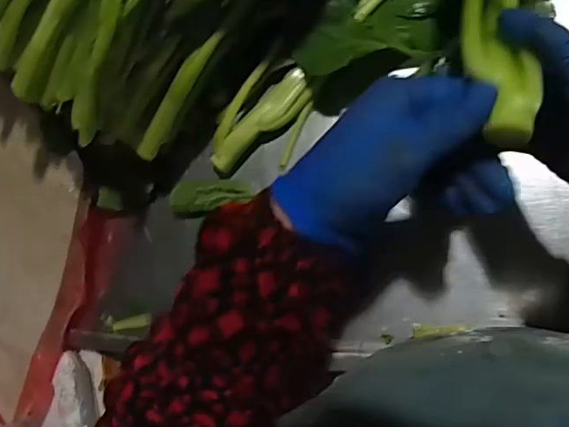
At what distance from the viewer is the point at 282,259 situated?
275 millimetres

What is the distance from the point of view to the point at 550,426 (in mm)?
202

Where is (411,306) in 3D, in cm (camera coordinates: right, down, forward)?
(11.2, 8.3, 46.6)

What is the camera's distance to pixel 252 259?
277 mm

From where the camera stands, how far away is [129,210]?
0.54 meters

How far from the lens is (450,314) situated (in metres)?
0.46

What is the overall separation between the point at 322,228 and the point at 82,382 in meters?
0.42

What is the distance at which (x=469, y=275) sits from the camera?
0.45 meters

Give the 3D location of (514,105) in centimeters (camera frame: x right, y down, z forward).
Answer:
(10.8, -5.3, 23.6)

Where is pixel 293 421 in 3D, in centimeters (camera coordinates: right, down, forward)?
(-0.1, 10.2, 25.7)

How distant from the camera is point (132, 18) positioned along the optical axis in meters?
0.35

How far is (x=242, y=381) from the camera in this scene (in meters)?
0.29

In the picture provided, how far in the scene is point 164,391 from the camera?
0.995ft

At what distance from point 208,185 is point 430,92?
0.28 meters
